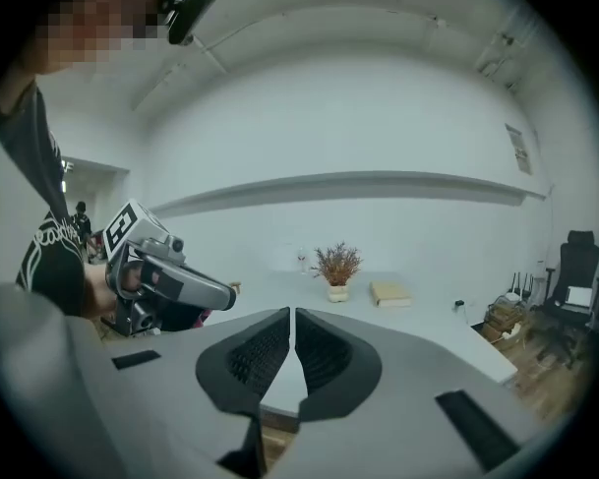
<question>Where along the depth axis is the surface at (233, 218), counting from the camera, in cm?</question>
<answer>131.8 centimeters</answer>
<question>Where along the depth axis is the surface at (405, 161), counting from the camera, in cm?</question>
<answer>84.1 centimeters</answer>
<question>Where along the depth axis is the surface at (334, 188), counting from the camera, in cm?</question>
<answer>110.8 centimeters</answer>
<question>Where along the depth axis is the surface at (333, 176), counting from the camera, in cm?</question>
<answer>102.4 centimeters</answer>
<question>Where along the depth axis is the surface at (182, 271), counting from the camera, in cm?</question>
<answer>12.3 centimeters</answer>
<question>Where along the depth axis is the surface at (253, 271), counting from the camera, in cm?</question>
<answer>131.5 centimeters</answer>
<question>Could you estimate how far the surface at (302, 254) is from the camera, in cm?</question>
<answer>118.0 centimeters</answer>
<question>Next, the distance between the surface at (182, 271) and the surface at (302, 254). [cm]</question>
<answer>107.0 centimeters</answer>
